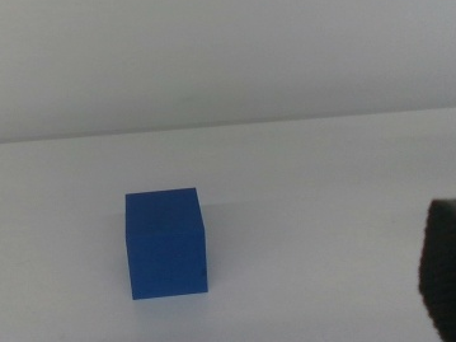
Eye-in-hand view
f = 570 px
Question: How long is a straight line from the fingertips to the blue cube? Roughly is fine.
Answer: roughly 24 centimetres

